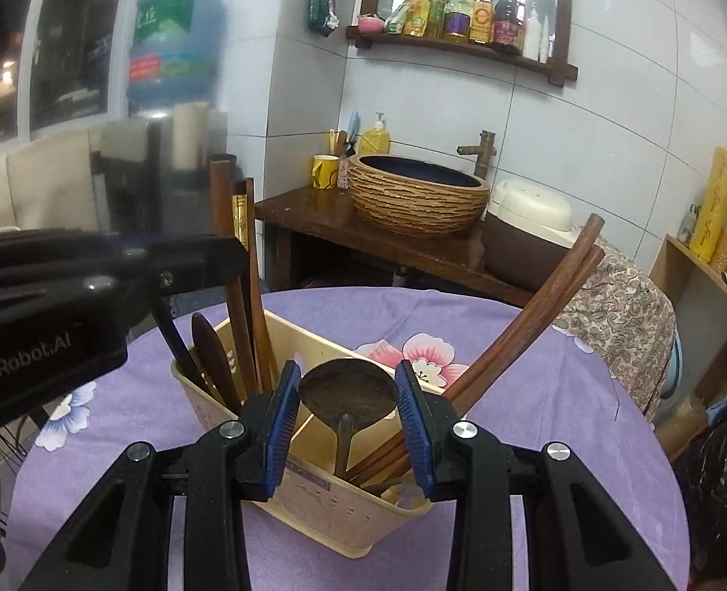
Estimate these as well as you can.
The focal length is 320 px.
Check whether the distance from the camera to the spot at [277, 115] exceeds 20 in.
Yes
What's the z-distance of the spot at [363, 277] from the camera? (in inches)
Roughly 42.6 in
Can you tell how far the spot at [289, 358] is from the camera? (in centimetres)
Roughly 19.5 cm
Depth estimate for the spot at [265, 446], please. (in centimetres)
Roughly 7.5 cm
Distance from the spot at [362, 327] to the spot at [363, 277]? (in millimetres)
Roughly 667 mm
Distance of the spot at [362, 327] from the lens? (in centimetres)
Roughly 42.4 cm
